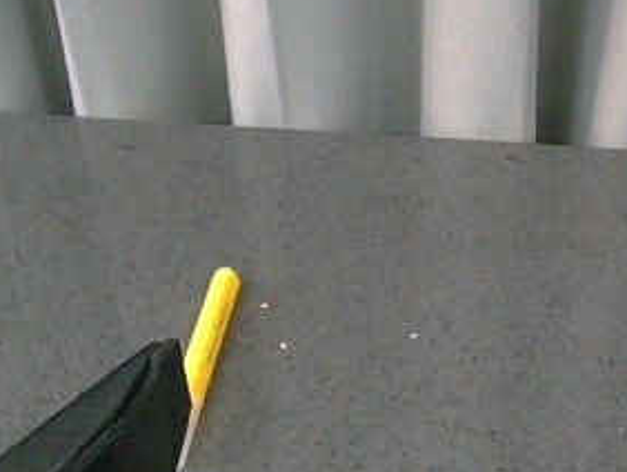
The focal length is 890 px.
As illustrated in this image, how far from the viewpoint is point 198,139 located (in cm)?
68.2

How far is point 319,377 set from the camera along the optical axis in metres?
0.458

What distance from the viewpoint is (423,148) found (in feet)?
2.154

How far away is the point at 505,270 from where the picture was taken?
52.5cm

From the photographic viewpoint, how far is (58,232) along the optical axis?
58.2 cm

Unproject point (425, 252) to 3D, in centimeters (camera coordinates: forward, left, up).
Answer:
(54.5, -7.0, -1.0)

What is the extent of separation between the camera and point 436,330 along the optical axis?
1.588 ft

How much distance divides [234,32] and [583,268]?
0.301 m

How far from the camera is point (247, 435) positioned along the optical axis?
42.9cm

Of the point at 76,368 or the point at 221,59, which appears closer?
the point at 76,368

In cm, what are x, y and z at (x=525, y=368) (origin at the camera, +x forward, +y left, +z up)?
(45.5, -11.1, -6.9)

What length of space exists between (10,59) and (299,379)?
393 mm

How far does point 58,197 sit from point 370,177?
207 mm

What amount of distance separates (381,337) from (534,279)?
0.103 meters

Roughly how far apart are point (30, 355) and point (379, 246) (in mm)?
203

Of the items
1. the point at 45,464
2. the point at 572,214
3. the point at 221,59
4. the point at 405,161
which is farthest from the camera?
the point at 221,59

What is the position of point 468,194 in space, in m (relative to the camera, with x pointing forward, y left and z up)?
(0.599, -0.106, 0.028)

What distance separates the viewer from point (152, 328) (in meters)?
0.499

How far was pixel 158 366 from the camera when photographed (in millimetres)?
97

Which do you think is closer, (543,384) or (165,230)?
(543,384)

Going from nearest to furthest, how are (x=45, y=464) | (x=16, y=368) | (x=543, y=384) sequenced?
(x=45, y=464)
(x=543, y=384)
(x=16, y=368)

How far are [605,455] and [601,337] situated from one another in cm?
8.4

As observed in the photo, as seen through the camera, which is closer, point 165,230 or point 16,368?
point 16,368
